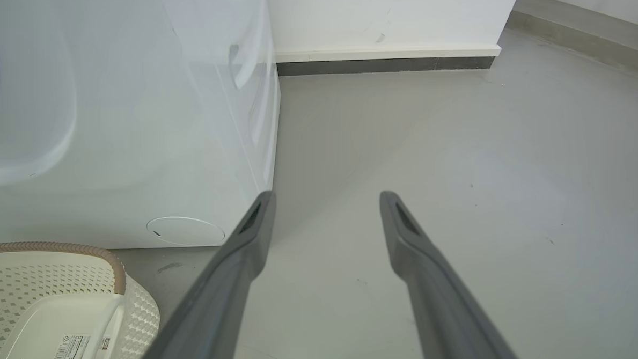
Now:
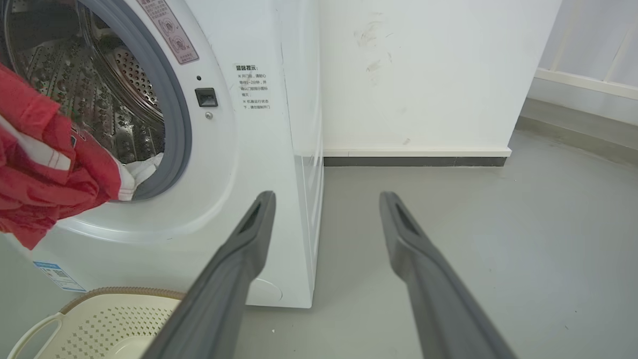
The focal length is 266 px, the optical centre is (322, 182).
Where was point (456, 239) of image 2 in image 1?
[435, 154]
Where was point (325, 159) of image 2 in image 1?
[280, 65]
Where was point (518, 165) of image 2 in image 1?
[506, 68]
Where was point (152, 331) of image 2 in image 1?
[71, 288]
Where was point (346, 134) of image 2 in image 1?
[304, 29]
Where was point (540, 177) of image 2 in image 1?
[529, 81]
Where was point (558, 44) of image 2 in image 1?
out of view
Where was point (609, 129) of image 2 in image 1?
[604, 27]
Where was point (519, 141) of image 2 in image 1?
[508, 40]
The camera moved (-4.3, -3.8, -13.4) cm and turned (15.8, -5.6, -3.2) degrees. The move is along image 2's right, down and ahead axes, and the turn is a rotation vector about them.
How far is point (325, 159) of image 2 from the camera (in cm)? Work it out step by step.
In image 1: (280, 65)
Lens distortion: small
Corrected for the turn = (280, 65) rotated by (-15.8, 5.6, 3.2) degrees = (313, 144)
Parallax in y = 144 - 159 = -15 px
Pixels from centre = 144 - 182 = -38 px
Depth = (focal length * move down - pixels from centre * move ahead) / parallax = (266 * (-3.8) - (-38) * (-13.4)) / (-15) = (-1010.8 - 509.2) / (-15) = -1520 / (-15) = 101.3 cm
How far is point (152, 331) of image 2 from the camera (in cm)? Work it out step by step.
In image 1: (71, 288)
Lens distortion: too large to triangulate
Depth ≈ 53.6 cm
